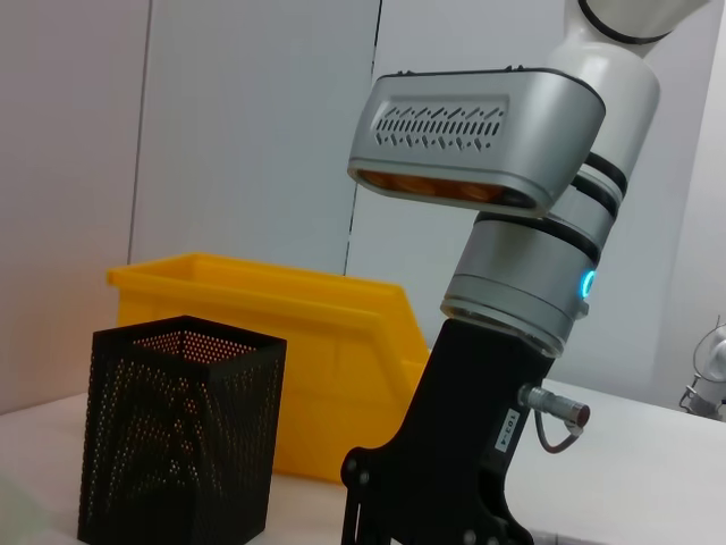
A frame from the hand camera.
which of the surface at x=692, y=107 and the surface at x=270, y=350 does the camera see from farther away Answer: the surface at x=692, y=107
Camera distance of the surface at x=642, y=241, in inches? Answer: 32.0 in
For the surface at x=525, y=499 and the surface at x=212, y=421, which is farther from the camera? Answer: the surface at x=525, y=499
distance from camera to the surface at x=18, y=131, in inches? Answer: 18.9 in
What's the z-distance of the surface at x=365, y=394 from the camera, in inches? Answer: 17.5 in
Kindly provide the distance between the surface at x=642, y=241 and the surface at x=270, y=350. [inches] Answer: 23.4 in
